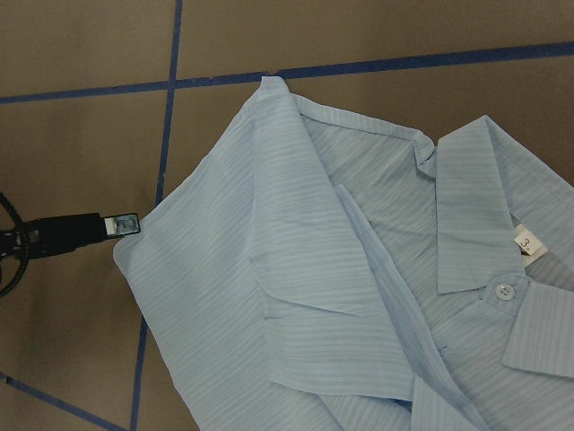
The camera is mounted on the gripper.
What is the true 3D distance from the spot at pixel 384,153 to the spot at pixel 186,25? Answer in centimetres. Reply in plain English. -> The distance from the spot at pixel 384,153 to the spot at pixel 186,25 is 27.1 cm.
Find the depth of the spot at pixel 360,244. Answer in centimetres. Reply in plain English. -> The range from the camera to the spot at pixel 360,244 is 34.7 cm.
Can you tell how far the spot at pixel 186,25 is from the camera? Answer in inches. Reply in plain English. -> The range from the camera to the spot at pixel 186,25 is 17.9 in.
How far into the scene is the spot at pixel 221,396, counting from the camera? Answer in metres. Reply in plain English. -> The distance from the camera to the spot at pixel 221,396 is 0.392 m.
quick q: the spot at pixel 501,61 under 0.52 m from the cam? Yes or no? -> Yes
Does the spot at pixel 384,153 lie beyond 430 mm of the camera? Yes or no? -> No
